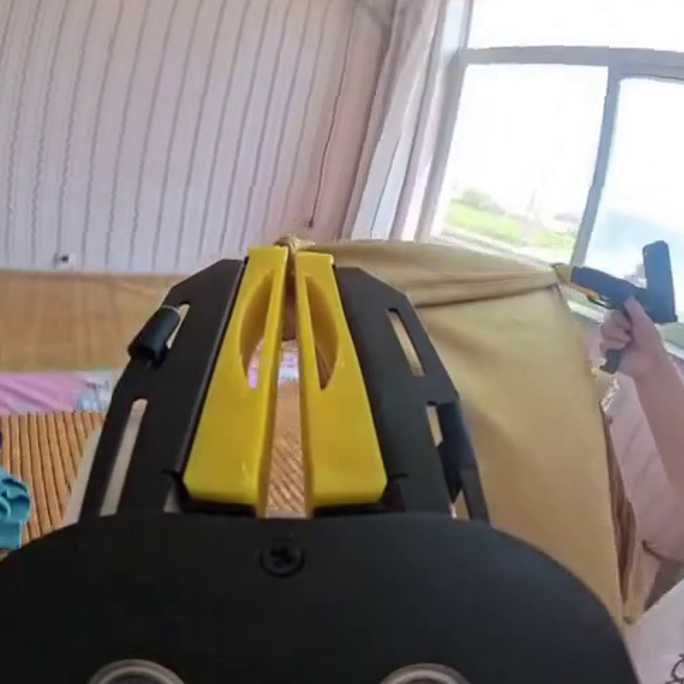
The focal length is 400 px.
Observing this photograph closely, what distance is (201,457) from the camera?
0.229 feet

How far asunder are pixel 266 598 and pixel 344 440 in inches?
1.28

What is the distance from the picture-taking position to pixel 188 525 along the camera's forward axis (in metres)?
0.06

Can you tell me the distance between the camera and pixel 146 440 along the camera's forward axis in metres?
0.07

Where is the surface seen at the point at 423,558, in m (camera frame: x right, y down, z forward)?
(0.012, 0.033, 0.056)

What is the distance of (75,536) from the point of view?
51 millimetres

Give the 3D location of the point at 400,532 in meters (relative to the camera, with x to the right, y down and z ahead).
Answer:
(0.009, 0.029, 0.058)

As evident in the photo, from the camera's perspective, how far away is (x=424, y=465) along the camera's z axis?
74mm

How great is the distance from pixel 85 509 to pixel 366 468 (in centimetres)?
5.1

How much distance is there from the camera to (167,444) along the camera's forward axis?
7.0 centimetres

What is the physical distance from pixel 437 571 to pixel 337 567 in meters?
0.01

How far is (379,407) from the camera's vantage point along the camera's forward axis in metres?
0.08

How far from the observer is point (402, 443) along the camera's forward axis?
7.6 cm

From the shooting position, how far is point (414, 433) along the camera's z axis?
78mm

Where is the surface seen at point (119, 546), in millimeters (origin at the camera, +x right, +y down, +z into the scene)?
(-32, 32, 51)
